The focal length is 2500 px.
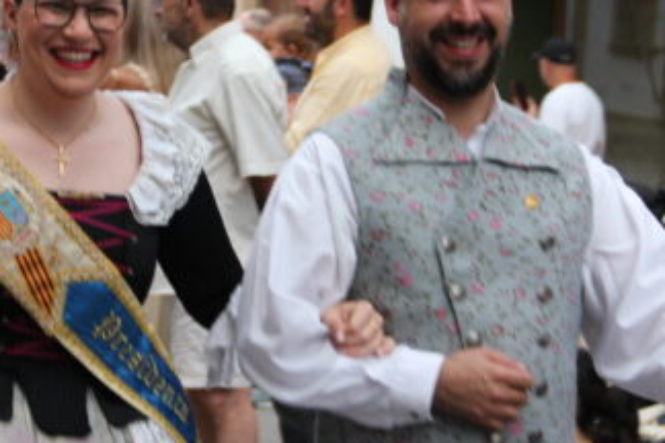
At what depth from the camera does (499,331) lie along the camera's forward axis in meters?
3.90

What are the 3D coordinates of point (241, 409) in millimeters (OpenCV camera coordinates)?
(-276, 568, 7569)

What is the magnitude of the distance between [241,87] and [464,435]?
12.7 ft

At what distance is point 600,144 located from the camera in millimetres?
14261

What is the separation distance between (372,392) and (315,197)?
336 mm

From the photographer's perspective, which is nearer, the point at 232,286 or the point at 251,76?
the point at 232,286

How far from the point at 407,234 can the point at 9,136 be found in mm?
692

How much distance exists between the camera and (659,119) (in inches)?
613

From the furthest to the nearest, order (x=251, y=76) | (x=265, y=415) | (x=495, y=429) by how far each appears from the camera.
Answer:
(x=265, y=415) > (x=251, y=76) > (x=495, y=429)

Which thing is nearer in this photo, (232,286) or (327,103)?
(232,286)

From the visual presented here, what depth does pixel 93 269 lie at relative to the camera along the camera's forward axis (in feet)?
13.3

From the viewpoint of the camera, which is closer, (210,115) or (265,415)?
(210,115)

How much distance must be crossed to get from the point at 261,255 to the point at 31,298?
370 millimetres

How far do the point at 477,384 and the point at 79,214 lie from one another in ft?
2.46

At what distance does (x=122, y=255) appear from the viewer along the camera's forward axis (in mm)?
4141

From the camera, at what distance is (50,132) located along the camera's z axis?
4136 mm

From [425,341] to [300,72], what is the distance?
782cm

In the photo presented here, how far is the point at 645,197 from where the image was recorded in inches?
279

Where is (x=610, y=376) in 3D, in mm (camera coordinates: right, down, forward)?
(459, 256, 4137)

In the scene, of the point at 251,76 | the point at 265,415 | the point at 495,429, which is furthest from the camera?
the point at 265,415

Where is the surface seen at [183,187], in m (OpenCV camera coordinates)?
(-0.25, -0.06, 4.21)

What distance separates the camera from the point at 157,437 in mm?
4080

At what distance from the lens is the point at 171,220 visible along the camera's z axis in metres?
4.23
